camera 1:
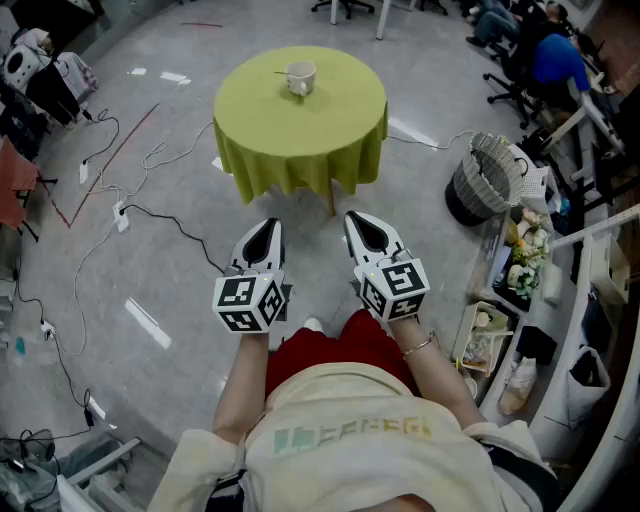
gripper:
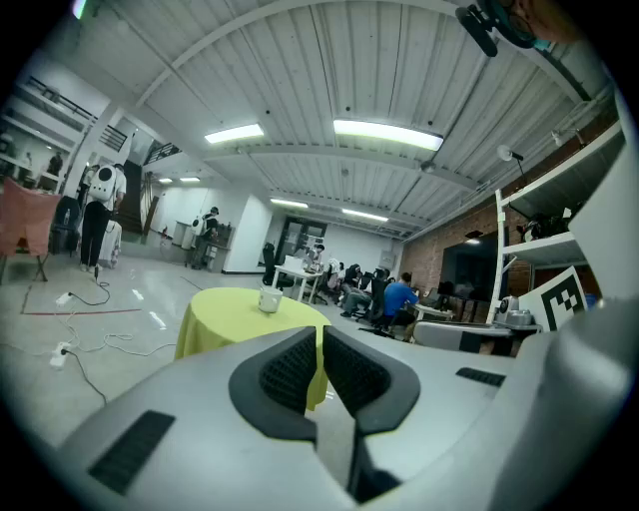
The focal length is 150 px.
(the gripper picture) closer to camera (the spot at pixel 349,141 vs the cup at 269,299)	cup at 269,299
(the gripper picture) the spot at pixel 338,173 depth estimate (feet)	10.4
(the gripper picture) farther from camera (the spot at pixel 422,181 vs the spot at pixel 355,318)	spot at pixel 355,318
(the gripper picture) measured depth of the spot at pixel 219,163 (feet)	11.5
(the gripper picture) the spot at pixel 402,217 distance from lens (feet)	13.5
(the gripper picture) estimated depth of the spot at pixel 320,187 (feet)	13.3
